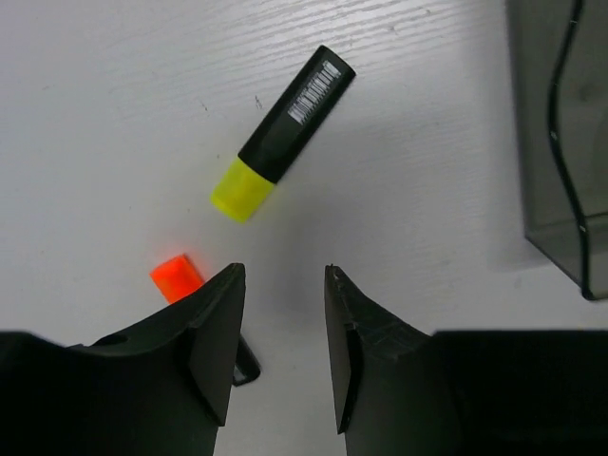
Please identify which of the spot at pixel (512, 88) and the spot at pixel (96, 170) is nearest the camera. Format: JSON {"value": "spot at pixel (512, 88)"}
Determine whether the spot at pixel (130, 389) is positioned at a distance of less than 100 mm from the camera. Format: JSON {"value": true}
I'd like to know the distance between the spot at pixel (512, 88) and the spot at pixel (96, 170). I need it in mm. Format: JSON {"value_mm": 245}
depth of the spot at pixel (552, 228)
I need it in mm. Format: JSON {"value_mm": 217}
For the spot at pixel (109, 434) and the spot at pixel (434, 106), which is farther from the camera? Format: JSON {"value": "spot at pixel (434, 106)"}
